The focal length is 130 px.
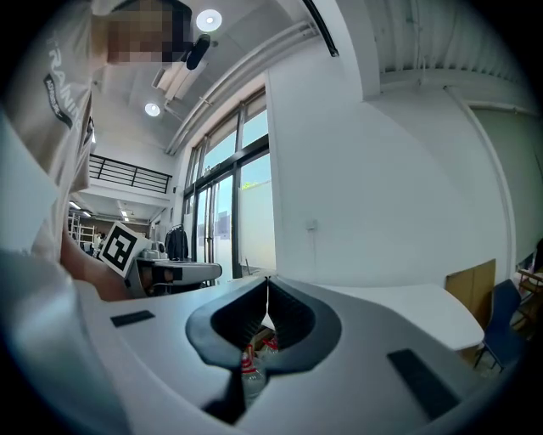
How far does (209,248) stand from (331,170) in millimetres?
2388

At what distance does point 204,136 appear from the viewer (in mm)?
3436

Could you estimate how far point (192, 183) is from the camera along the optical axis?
10.519 ft

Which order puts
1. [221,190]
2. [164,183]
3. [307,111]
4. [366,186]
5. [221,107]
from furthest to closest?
[164,183]
[221,107]
[221,190]
[307,111]
[366,186]

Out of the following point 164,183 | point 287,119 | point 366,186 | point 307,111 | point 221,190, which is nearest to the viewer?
point 366,186

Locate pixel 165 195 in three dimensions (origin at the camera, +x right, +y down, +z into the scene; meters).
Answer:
(-3.696, -0.694, 3.703)

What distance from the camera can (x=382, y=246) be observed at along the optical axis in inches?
28.42

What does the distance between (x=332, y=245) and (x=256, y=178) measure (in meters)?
1.479

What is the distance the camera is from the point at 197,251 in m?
2.665

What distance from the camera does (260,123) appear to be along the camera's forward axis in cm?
211.9

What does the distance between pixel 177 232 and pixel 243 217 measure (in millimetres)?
1909

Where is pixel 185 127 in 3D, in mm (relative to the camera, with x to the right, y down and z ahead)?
(-2803, -2883, 3198)

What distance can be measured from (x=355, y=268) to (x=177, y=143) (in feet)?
18.983

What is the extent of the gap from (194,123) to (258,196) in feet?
12.017

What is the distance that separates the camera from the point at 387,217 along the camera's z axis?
725mm

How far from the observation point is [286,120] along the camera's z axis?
1.341 meters

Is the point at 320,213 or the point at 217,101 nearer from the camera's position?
the point at 320,213

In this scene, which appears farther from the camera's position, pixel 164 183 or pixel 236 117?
pixel 164 183

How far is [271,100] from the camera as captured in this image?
1555 millimetres

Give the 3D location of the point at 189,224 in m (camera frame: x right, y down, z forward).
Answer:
(-2.146, 0.237, 3.013)

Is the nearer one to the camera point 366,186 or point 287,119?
point 366,186

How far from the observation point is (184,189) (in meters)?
3.545

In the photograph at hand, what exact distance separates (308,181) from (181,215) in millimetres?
3803
